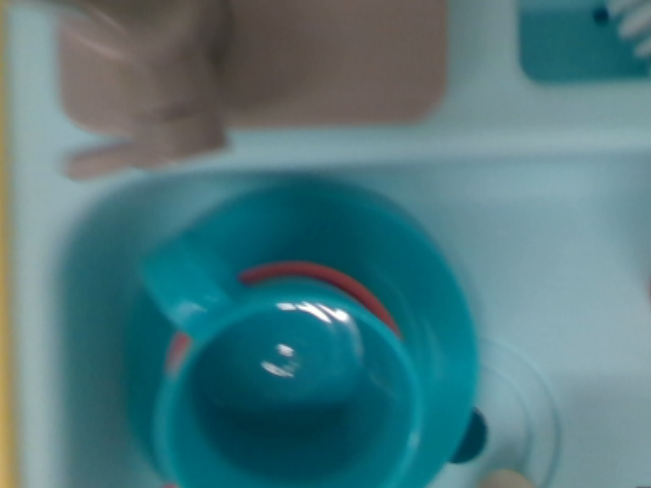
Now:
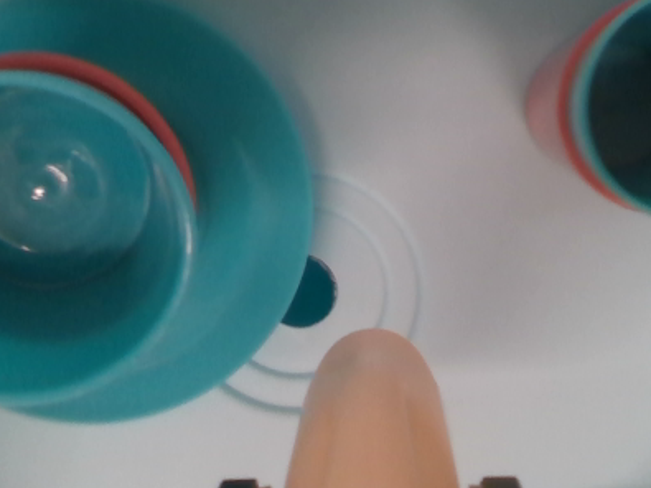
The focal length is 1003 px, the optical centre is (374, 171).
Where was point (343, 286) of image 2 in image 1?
[493, 429]
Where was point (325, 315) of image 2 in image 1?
[477, 454]
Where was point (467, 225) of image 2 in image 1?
[599, 386]
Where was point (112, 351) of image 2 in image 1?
out of view
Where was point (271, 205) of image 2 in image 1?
[445, 367]
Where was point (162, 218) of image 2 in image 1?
[379, 389]
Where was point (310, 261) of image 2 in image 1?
[472, 411]
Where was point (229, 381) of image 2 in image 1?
out of view
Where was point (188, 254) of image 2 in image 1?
[418, 432]
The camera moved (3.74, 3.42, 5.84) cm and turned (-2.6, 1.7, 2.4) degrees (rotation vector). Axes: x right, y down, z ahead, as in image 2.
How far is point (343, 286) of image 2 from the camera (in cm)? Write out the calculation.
Same point in image 1: (493, 429)
Lens distortion: small
Without the rotation = (493, 429) rotated by (2.6, -1.7, -2.4) degrees = (471, 376)
Parallax in x = 471 - 343 = 128 px
Pixels from centre = 471 - 374 = 97 px
Depth = (focal length · move right - pixels from centre · move ahead) / parallax = (1003 · 3.74 - 97 · 5.84) / 128 = (3751.22 - 566.48) / 128 = 3184.74 / 128 = 24.9 cm
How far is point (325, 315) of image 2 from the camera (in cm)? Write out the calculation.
Same point in image 1: (477, 454)
Lens distortion: small
Without the rotation = (477, 454) rotated by (2.6, -1.7, -2.4) degrees = (457, 401)
Parallax in x = 457 - 325 = 132 px
Pixels from centre = 457 - 374 = 83 px
Depth = (focal length · move right - pixels from centre · move ahead) / parallax = (1003 · 3.74 - 83 · 5.84) / 132 = (3751.22 - 484.72) / 132 = 3266.5 / 132 = 24.7 cm
